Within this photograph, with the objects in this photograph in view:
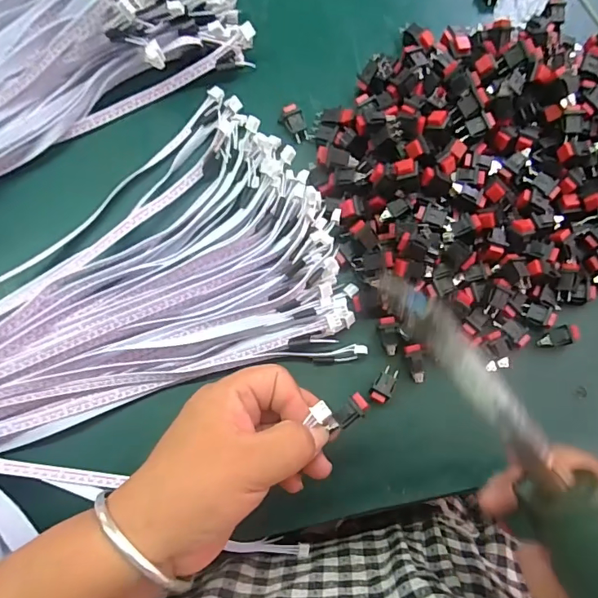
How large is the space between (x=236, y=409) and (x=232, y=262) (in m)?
0.112

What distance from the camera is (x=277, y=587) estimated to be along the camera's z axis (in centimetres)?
26.9

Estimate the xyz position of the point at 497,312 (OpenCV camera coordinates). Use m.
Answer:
(0.134, 0.009, 0.299)

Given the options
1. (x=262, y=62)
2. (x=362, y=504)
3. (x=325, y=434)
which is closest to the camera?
(x=325, y=434)

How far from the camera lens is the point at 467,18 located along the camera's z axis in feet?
1.220

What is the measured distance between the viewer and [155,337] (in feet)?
0.980

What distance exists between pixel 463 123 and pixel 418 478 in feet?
0.778

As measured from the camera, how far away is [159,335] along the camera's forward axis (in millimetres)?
298

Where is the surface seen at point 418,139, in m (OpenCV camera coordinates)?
(0.079, -0.103, 0.311)

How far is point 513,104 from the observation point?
0.318 meters

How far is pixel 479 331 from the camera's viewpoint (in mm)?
299

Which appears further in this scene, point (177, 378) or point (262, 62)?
point (262, 62)

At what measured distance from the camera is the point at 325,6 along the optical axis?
0.376 m

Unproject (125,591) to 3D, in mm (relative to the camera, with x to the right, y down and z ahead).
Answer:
(-75, 127, 193)

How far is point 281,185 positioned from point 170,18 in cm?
13.2

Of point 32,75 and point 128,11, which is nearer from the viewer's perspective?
point 128,11

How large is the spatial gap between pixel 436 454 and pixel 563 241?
0.166 m

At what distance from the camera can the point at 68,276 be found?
0.305 m

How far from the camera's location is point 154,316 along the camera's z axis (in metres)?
0.296

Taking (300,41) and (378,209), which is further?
(300,41)

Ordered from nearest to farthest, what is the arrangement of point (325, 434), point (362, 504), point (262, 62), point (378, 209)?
point (325, 434), point (362, 504), point (378, 209), point (262, 62)

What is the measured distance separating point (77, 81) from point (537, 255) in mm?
328

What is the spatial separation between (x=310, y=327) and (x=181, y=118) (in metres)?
0.178
